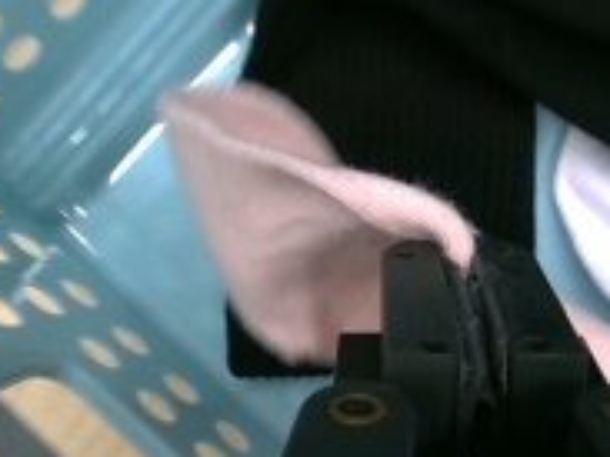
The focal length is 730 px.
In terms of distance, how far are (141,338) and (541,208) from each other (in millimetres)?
98

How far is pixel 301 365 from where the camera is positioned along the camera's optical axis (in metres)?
0.173

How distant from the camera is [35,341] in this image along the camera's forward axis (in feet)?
0.431

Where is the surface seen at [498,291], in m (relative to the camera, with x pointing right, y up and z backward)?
(0.026, -0.008, -0.093)

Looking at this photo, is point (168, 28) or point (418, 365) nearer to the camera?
point (418, 365)

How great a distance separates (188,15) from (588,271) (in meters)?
0.114

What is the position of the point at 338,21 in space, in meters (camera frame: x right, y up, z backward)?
(0.008, 0.048, -0.170)

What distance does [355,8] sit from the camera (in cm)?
16.8

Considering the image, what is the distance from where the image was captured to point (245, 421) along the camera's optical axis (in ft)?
0.551

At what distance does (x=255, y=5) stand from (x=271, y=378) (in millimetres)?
90

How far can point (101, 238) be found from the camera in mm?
182

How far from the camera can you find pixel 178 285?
18.0 cm

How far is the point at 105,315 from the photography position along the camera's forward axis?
6.38 inches

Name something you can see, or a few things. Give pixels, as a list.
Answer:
- pink sock [301,225]

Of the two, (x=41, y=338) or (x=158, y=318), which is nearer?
(x=41, y=338)

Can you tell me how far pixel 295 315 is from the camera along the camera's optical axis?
0.539ft

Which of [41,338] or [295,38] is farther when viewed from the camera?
[295,38]
